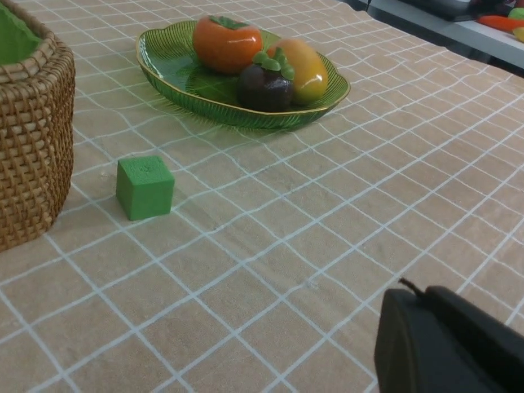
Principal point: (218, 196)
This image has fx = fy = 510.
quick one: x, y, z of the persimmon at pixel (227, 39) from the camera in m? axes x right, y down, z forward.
(0.009, -0.185, 0.602)
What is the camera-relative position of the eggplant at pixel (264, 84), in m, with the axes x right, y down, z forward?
(0.049, -0.120, 0.550)
